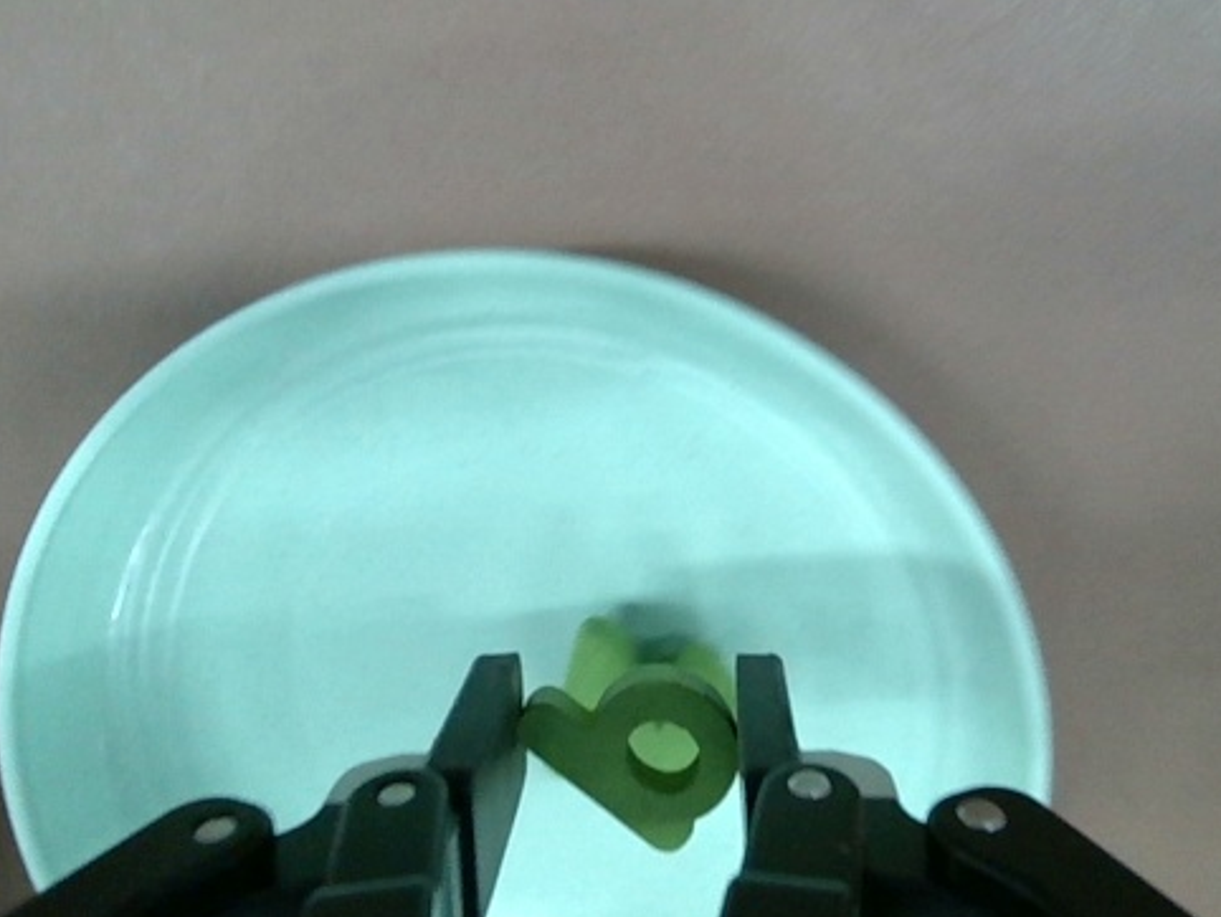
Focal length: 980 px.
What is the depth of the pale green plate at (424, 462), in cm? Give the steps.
Real size ≈ 17.6 cm
Opposite edges: (13, 588), (973, 510)
Size in the image = sqrt((973 - 13)^2 + (588 - 510)^2) = 963 px
Distance from the camera = focal length * real size / size in the image = 980 * 17.6 / 963 = 17.9 cm
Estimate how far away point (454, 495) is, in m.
0.197
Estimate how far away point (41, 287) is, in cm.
19.9
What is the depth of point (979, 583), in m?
0.177
